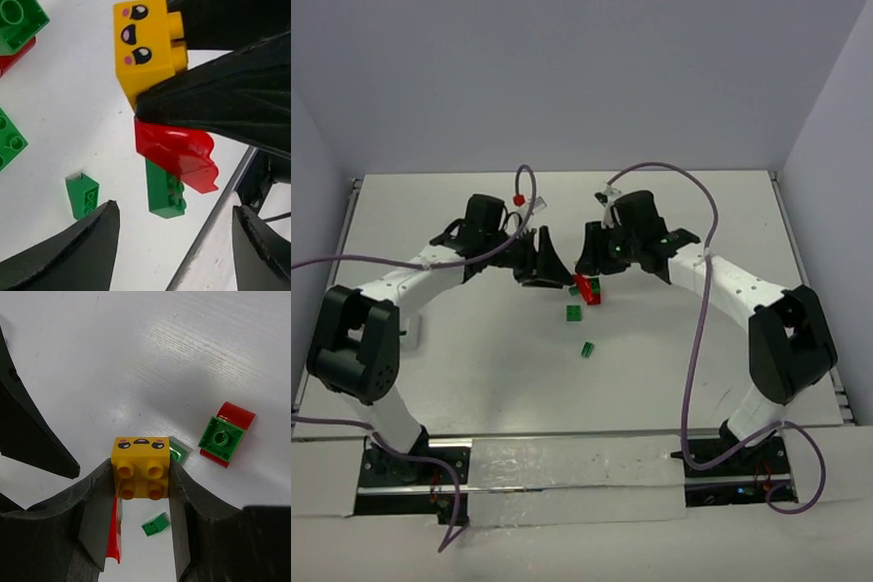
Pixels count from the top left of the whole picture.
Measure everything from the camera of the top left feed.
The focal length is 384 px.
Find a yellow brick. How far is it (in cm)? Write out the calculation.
Location: (148, 43)
Endpoints: (115, 57), (185, 48)
Apparent size = √((185 − 115)² + (57 − 48)²) = 71 px
Actual size ≈ 2.4 cm
Depth = focal length × actual size / apparent size = 384 × 2.4 / 71 = 13.0 cm
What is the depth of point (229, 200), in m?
0.501
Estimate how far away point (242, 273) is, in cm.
12.3
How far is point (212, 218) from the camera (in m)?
0.483
